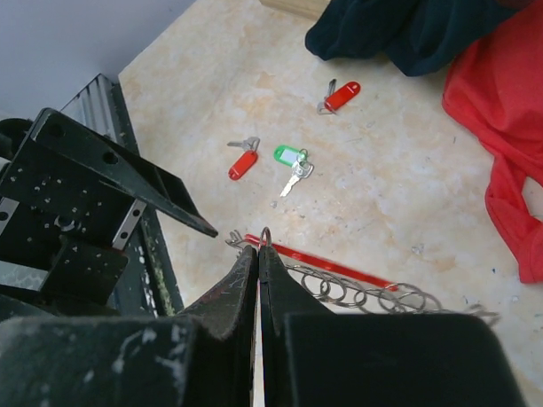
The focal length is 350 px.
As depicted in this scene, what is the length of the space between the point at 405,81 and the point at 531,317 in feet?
0.881

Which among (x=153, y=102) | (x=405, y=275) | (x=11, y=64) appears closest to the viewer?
(x=405, y=275)

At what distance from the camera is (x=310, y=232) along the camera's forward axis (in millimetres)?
385

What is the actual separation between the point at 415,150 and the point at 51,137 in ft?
1.057

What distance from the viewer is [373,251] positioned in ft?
1.131

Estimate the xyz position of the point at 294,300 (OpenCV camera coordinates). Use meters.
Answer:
(0.006, 0.024, 0.087)

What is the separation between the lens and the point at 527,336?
0.868 feet

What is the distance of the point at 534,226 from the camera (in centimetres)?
27.6

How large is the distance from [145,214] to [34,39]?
1.490 ft

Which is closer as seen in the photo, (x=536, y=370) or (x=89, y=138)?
(x=89, y=138)

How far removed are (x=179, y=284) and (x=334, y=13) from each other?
1.278 ft

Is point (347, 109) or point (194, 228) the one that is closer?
point (194, 228)

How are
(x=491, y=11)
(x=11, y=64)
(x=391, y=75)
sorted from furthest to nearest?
(x=11, y=64), (x=391, y=75), (x=491, y=11)

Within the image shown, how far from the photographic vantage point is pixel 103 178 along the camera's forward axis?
0.786ft

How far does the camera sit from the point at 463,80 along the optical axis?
30.6 cm

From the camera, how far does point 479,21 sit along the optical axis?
223mm

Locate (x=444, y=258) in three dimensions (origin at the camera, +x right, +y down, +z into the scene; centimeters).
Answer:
(15.6, 5.0, 31.2)

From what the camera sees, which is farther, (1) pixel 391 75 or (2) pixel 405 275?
(1) pixel 391 75

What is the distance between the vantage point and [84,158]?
212 millimetres

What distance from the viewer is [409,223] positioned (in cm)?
33.8

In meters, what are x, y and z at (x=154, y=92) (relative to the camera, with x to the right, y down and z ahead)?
(-0.217, -0.206, 0.643)

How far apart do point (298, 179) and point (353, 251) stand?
112 millimetres

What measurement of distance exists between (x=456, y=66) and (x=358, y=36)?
0.345 ft
